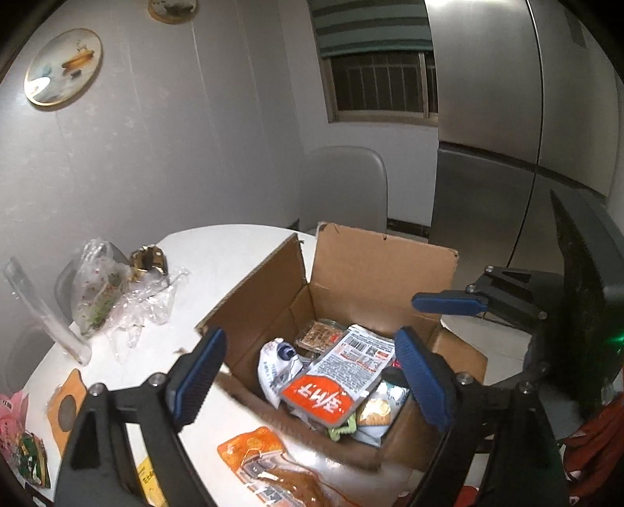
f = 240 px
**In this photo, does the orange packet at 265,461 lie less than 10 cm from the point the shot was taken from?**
no

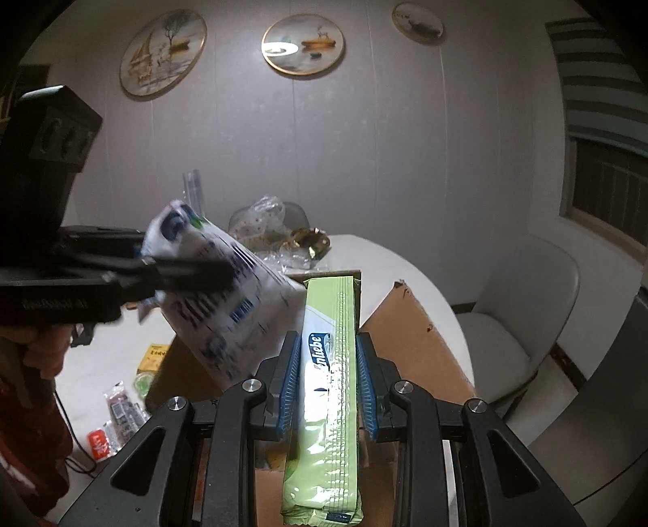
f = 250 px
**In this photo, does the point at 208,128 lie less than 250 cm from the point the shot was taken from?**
yes

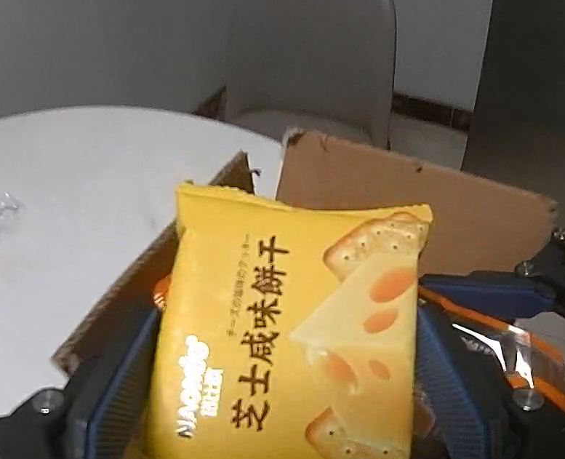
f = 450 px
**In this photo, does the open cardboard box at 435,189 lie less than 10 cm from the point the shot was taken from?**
no

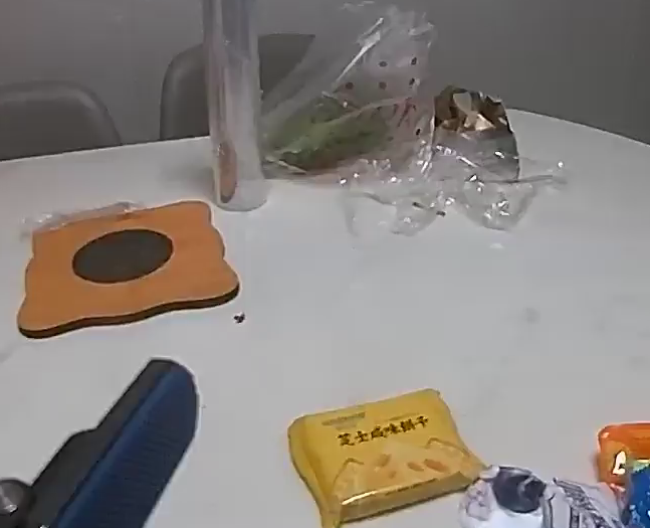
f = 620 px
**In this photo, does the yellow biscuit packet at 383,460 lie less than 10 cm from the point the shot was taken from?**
no

